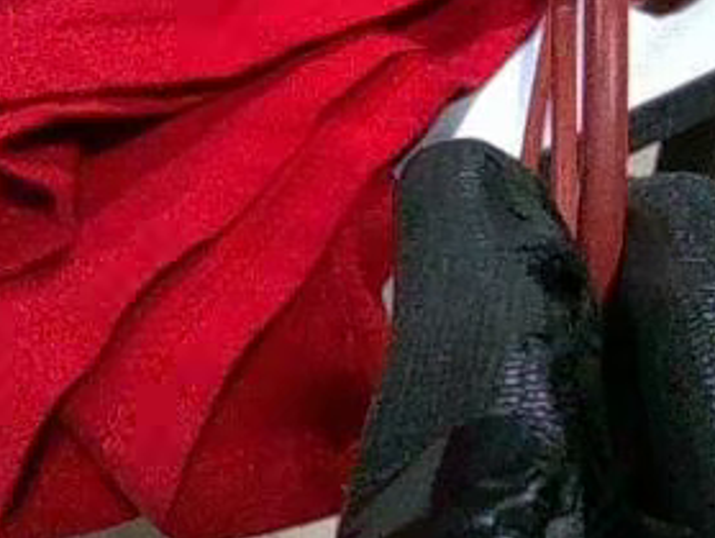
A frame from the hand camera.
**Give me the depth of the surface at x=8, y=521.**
Depth: 0.176 m.

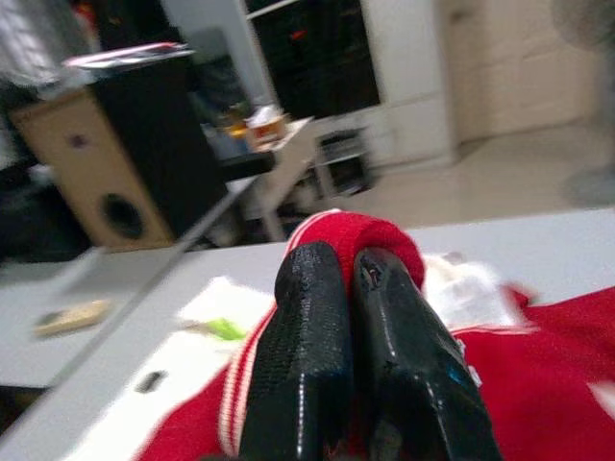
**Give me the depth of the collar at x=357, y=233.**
Depth: 0.092 m.

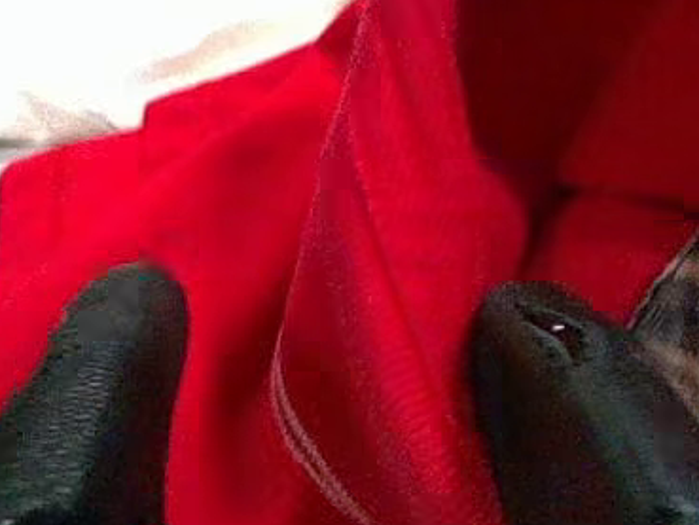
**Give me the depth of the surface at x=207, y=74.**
Depth: 0.239 m.

